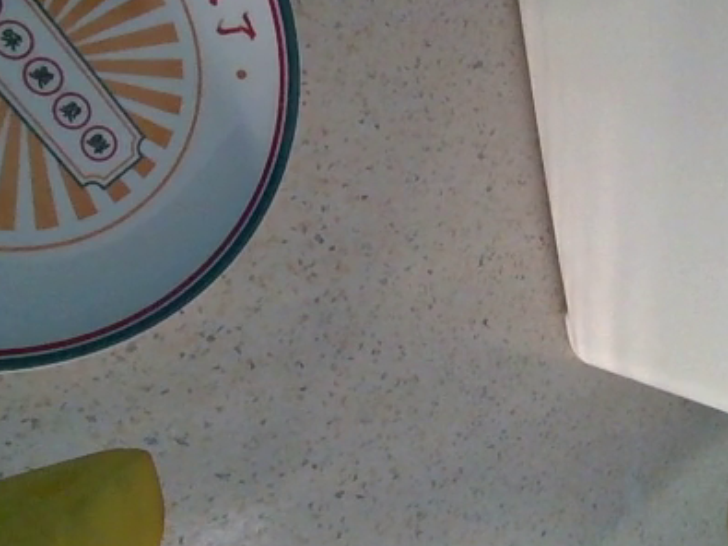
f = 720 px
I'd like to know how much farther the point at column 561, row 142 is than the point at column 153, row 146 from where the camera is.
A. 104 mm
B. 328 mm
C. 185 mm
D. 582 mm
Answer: A.
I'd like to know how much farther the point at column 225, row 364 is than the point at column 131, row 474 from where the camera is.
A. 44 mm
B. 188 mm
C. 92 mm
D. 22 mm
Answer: B.
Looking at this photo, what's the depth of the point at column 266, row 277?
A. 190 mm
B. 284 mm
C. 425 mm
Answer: B.
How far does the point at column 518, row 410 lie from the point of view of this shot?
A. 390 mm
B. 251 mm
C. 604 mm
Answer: A.
